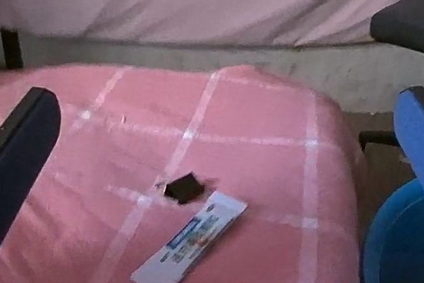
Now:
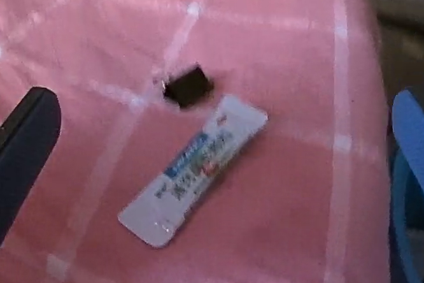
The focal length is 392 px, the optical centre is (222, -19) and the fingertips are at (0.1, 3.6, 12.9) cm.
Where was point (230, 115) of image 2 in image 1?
[217, 204]
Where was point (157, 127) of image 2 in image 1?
[160, 216]
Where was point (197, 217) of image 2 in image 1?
[192, 275]
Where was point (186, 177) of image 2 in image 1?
[183, 248]
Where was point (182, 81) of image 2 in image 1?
[178, 182]
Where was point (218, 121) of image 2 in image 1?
[207, 209]
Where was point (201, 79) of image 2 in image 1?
[194, 183]
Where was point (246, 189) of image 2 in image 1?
[231, 255]
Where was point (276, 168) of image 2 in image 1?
[256, 241]
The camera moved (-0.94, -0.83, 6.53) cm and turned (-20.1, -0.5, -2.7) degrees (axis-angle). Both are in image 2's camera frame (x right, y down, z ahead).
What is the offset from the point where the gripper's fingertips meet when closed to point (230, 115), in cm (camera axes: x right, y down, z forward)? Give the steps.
Same point in image 1: (217, 204)
Lens distortion: too large to triangulate
Depth by eye ≈ 18.0 cm
Right of the camera ≈ 0.4 cm
Down from the camera ≈ 6.4 cm
From the fingertips = (right, down, depth) - fingertips = (0.4, 6.4, 18.0) - (0.1, 3.6, 12.9) = (0.3, 2.8, 5.1) cm
Would closing now pinch that exact spot? no
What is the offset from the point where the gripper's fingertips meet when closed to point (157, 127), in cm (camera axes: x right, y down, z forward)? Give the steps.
Same point in image 1: (160, 216)
Lens distortion: too large to triangulate
Depth by eye ≈ 18.2 cm
Right of the camera ≈ -3.2 cm
Down from the camera ≈ 7.2 cm
From the fingertips = (right, down, depth) - fingertips = (-3.2, 7.2, 18.2) - (0.1, 3.6, 12.9) = (-3.3, 3.6, 5.3) cm
Would closing now pinch that exact spot? no
